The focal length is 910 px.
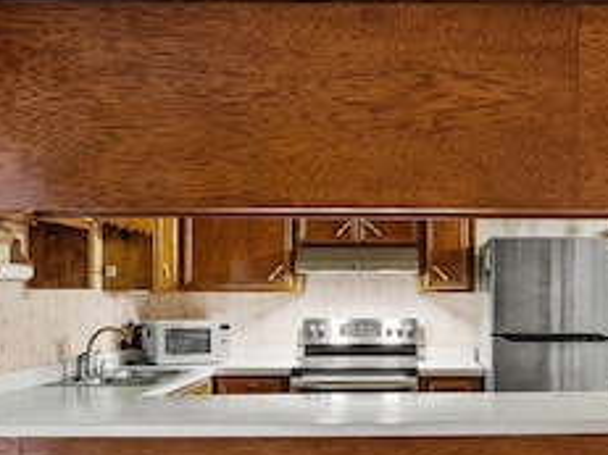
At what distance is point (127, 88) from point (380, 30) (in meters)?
0.92

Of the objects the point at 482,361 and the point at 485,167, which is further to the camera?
the point at 482,361

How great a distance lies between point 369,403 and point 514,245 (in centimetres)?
207

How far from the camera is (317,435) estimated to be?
310 cm

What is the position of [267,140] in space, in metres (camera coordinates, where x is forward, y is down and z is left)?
(3.33, -0.30, 0.12)

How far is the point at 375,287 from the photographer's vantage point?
607 centimetres

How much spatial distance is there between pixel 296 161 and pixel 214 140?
11.8 inches

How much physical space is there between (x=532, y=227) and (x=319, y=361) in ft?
5.31

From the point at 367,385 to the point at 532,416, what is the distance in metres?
2.35

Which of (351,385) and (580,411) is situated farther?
(351,385)

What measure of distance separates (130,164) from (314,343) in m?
2.82

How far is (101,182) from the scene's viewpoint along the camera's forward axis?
3407 millimetres

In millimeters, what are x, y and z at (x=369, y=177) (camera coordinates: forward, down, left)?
(3280, -175, -243)

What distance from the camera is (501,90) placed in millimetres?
3248

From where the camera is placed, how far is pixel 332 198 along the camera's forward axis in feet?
10.8

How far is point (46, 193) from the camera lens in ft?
11.3

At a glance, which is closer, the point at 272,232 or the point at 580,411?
the point at 580,411

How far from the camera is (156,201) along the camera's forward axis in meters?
3.39

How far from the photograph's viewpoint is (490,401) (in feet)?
11.5

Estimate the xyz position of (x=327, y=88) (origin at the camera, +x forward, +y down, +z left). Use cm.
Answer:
(331, -49, -10)

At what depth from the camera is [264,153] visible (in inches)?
131
